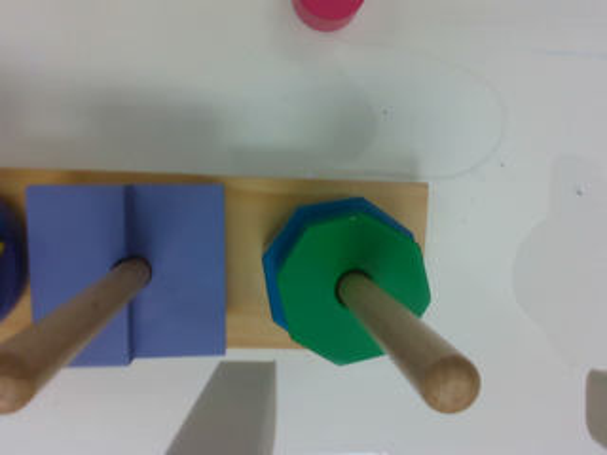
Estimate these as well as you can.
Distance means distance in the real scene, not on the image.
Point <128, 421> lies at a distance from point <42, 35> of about 20.2 centimetres.
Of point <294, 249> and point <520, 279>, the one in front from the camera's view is point <294, 249>.
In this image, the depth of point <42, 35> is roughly 29.0 centimetres.
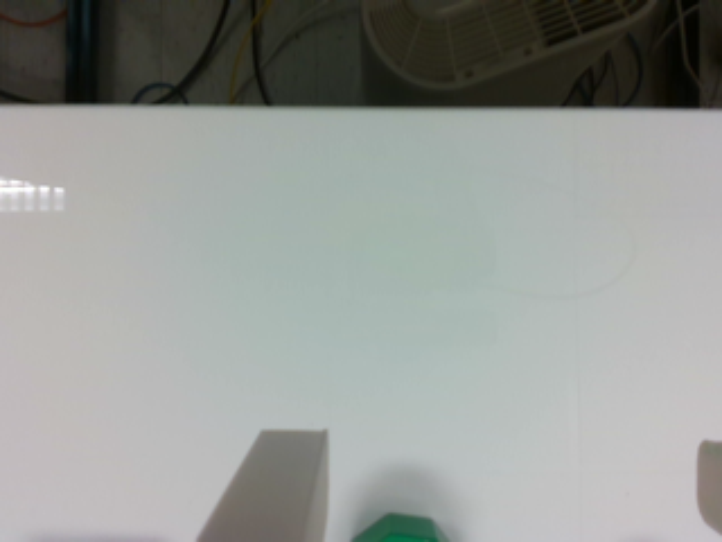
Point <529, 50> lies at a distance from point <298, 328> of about 69.4 centimetres.
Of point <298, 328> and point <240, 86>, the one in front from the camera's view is point <298, 328>.
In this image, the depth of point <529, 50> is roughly 92.3 centimetres.
